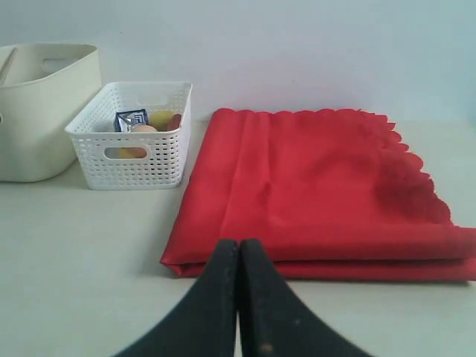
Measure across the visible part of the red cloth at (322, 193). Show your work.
Real size ≈ 29.9 cm
Opposite edges: (185, 190), (439, 197)
Apparent size = √((439 − 185)² + (197 − 190)²) = 254 px
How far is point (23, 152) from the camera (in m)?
0.490
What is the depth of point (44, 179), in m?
0.525
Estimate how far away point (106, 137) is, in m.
0.456
